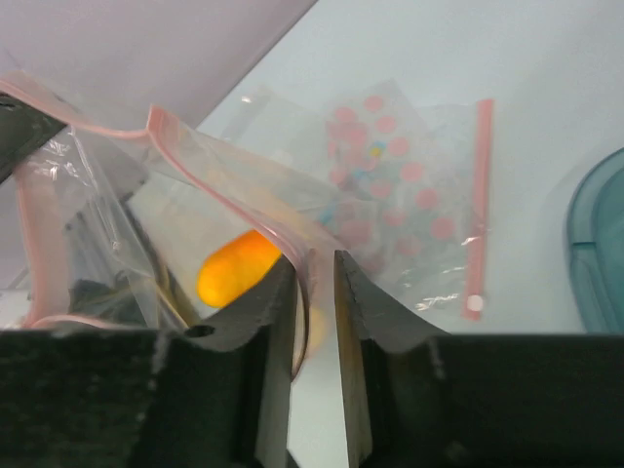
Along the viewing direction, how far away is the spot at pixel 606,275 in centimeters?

Approximately 32.4 cm.

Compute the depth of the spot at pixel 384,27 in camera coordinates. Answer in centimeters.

I'd say 60.0 cm.

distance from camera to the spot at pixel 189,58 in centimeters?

The spot at pixel 189,58 sits about 64.1 cm away.

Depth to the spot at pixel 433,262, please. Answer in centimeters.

It's roughly 41.1 cm from the lens.

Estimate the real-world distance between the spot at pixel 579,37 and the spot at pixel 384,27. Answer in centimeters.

Approximately 26.8 cm.

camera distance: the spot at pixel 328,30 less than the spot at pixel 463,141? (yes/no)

No

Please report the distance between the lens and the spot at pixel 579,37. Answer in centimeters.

Maybe 45.7 cm.

